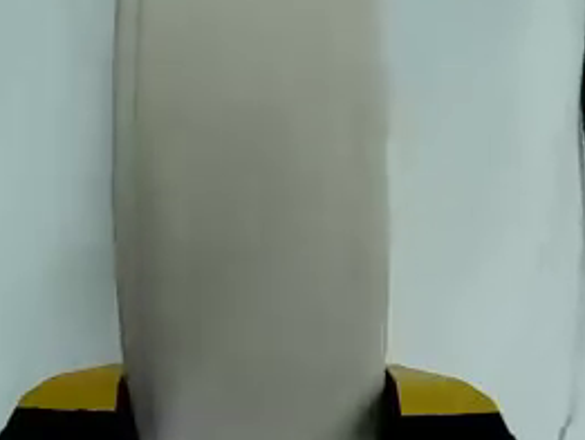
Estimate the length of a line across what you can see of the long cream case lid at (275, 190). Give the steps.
True size ≈ 5.7 cm
Endpoints: (113, 190), (386, 190)
Apparent size = 386 - 113 = 273 px
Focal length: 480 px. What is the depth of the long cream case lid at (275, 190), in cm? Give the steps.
Distance = focal length * true size / apparent size = 480 * 5.7 / 273 = 10.0 cm
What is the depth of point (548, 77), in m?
0.25
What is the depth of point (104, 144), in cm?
18.7
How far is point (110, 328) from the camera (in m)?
0.18
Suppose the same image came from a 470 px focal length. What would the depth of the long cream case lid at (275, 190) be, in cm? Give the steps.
Distance = focal length * true size / apparent size = 470 * 5.7 / 273 = 9.8 cm
